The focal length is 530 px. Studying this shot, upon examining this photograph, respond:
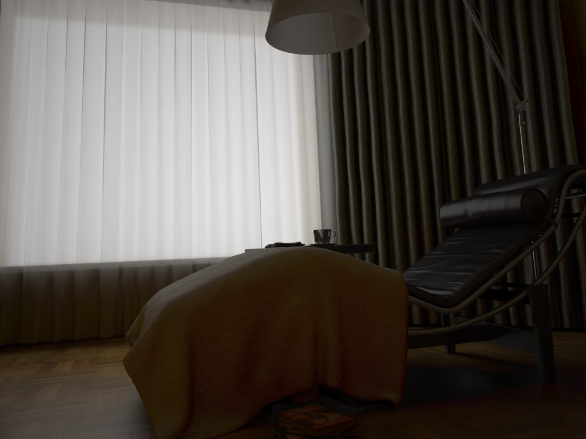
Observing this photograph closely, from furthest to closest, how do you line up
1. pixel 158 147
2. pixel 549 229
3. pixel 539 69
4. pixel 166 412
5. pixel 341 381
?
pixel 158 147 → pixel 539 69 → pixel 549 229 → pixel 341 381 → pixel 166 412

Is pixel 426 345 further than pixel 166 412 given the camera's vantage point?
Yes

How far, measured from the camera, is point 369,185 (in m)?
3.51

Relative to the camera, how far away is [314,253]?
5.61 ft

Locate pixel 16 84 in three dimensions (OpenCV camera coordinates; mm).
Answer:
(-1666, -811, 3145)

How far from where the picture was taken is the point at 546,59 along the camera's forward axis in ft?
9.95

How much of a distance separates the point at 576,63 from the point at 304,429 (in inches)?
113

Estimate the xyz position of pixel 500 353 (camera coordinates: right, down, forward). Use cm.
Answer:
(94, 60, 245)

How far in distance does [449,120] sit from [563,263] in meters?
1.07

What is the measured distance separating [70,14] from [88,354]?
208 centimetres

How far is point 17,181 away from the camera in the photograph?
3142mm

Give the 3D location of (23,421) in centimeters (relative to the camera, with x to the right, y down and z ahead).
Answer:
(-86, 64, 175)

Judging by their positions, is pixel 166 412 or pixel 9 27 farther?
pixel 9 27

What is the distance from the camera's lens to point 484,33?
2.60 meters

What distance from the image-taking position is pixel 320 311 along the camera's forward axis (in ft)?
5.48

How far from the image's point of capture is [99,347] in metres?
3.12

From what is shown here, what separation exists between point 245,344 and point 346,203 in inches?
84.6

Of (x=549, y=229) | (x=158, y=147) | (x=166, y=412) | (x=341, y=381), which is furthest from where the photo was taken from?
(x=158, y=147)

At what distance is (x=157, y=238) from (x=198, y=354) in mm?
1879

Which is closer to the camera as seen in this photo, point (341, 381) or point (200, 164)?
point (341, 381)

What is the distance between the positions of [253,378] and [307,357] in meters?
0.17

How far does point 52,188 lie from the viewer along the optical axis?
321 cm

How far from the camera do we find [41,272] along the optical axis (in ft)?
10.3
